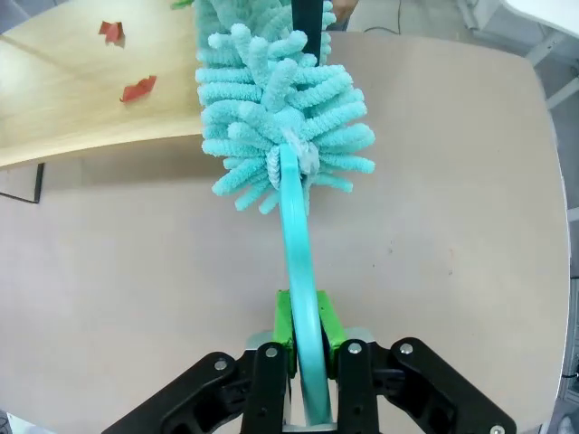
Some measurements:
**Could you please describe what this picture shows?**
A robotic gripper is holding a fluffy teal duster by its handle above a beige table, with a light wooden surface carrying two small reddish pieces at the upper left.

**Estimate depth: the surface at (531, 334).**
343mm

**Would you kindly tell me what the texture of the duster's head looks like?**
It looks soft and fuzzy, with many plump, finger-like strands.

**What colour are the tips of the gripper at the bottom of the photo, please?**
Bright green

